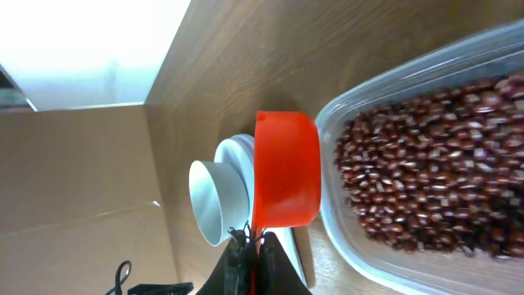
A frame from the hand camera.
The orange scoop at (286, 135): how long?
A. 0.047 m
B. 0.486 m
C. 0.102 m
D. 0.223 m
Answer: A
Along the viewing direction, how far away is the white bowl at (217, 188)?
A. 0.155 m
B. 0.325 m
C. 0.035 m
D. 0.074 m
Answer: B
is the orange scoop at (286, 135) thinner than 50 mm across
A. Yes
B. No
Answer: A
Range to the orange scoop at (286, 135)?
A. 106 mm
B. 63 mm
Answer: A
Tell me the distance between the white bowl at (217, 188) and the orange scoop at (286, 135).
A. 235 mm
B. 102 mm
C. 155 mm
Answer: A
